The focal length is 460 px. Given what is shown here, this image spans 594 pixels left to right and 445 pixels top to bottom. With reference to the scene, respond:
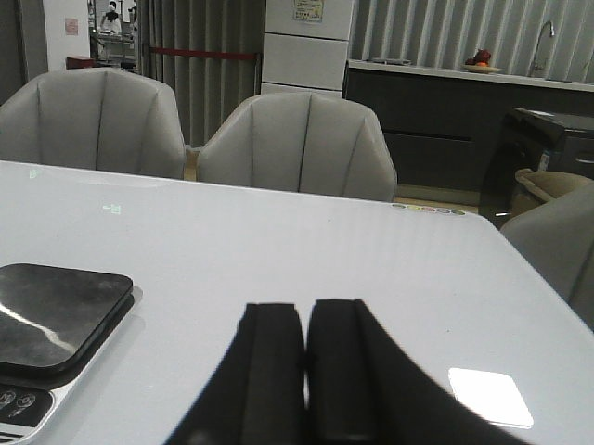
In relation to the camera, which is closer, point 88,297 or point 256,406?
point 256,406

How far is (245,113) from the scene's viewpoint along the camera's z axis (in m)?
1.156

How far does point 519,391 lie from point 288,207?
483mm

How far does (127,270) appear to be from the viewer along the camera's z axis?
1.805 ft

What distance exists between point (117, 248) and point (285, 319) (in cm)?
54.0

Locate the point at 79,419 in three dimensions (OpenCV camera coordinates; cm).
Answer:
(-15.6, 15.1, 33.4)

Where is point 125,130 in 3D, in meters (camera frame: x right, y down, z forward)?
(-0.429, -0.208, 1.169)

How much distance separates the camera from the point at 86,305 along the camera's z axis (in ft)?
1.327

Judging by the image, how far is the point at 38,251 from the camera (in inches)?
22.56

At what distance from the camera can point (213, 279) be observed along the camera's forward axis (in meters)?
0.548

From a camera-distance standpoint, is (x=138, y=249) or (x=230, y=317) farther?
(x=138, y=249)

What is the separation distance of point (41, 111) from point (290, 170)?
637 mm

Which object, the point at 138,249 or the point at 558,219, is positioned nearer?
the point at 138,249

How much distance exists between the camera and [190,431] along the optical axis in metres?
0.069

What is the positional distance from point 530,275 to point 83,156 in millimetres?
1061

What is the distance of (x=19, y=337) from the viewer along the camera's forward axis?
1.166 feet

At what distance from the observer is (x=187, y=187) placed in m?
0.859

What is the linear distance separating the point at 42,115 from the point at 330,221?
82.8 centimetres

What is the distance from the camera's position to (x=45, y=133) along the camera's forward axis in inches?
45.46

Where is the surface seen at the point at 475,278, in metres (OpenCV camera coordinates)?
(0.243, 0.090, 0.615)

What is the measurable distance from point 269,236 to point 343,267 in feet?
0.431

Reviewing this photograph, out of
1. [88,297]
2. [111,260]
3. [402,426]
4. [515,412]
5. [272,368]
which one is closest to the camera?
[402,426]

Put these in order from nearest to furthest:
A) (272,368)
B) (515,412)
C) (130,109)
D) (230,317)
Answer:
(272,368)
(515,412)
(230,317)
(130,109)
